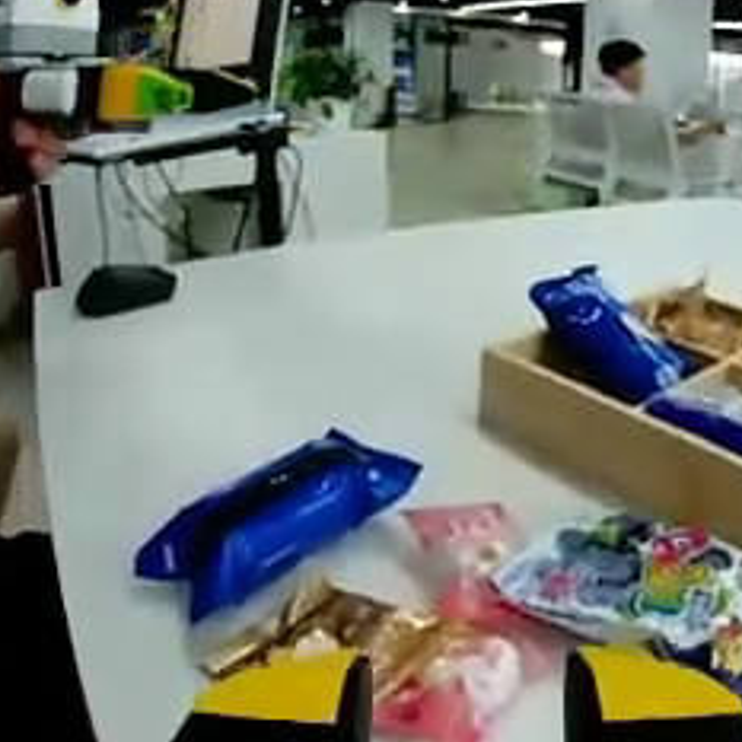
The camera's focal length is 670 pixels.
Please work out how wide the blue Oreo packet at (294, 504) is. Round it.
4 cm
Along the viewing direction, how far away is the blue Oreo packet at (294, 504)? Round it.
25 cm
